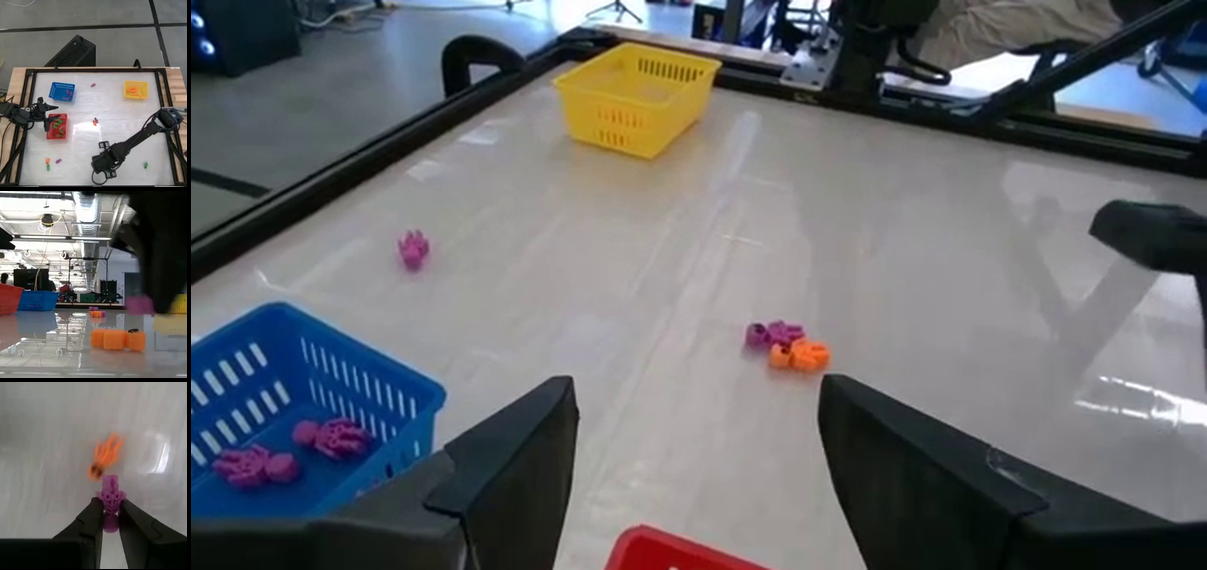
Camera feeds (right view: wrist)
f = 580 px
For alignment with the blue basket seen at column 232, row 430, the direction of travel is left.
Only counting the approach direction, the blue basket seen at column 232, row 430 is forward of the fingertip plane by 0.142 m.
